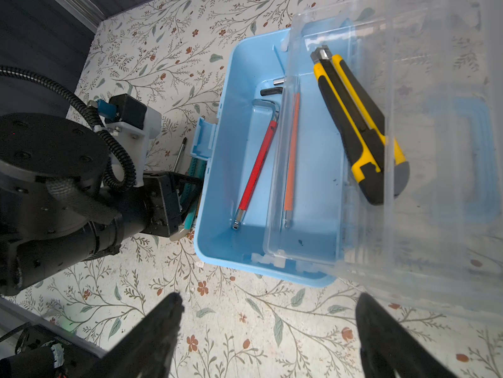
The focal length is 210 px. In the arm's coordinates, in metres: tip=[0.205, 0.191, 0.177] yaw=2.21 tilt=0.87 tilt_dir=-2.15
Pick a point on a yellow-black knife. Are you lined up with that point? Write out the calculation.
Yellow-black knife: pixel (357, 130)
Spot straight below the gripper: (309, 284)
Error right in the picture: about 0.052 m
Error up in the picture: about 0.113 m
Picture right, in the arm's axes = (cos(yaw), sin(yaw)) = (cos(2.21), sin(2.21)) = (-0.597, 0.803)
Picture up, in the arm's axes = (-sin(yaw), cos(yaw)) = (-0.803, -0.597)
Move = error right * picture right + error up * picture up = 0.052 * (-0.597, 0.803) + 0.113 * (-0.803, -0.597) = (-0.122, -0.026) m
Goal = tip + move = (0.205, 0.191) + (-0.122, -0.026) = (0.083, 0.165) m
Distance to move = sqrt((-0.122)^2 + (-0.026)^2) = 0.125 m
Lined up (within 0.02 m)? 0.125 >= 0.02, so no
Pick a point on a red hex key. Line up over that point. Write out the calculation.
Red hex key: pixel (257, 166)
Spot straight below the gripper: (309, 284)
Error right in the picture: about -0.077 m
Error up in the picture: about 0.136 m
Picture right, in the arm's axes = (cos(yaw), sin(yaw)) = (cos(2.21), sin(2.21)) = (-0.597, 0.803)
Picture up, in the arm's axes = (-sin(yaw), cos(yaw)) = (-0.803, -0.597)
Move = error right * picture right + error up * picture up = -0.077 * (-0.597, 0.803) + 0.136 * (-0.803, -0.597) = (-0.063, -0.143) m
Goal = tip + move = (0.205, 0.191) + (-0.063, -0.143) = (0.142, 0.048) m
Distance to move = sqrt((-0.063)^2 + (-0.143)^2) = 0.156 m
Lined up to begin with (within 0.02 m)? 0.156 >= 0.02, so no
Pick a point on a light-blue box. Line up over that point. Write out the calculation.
Light-blue box: pixel (206, 209)
Spot straight below the gripper: (309, 284)
Error right in the picture: about -0.116 m
Error up in the picture: about 0.071 m
Picture right, in the arm's axes = (cos(yaw), sin(yaw)) = (cos(2.21), sin(2.21)) = (-0.597, 0.803)
Picture up, in the arm's axes = (-sin(yaw), cos(yaw)) = (-0.803, -0.597)
Move = error right * picture right + error up * picture up = -0.116 * (-0.597, 0.803) + 0.071 * (-0.803, -0.597) = (0.012, -0.136) m
Goal = tip + move = (0.205, 0.191) + (0.012, -0.136) = (0.217, 0.055) m
Distance to move = sqrt(0.012^2 + (-0.136)^2) = 0.137 m
Lined up to begin with (within 0.02 m)? 0.137 >= 0.02, so no
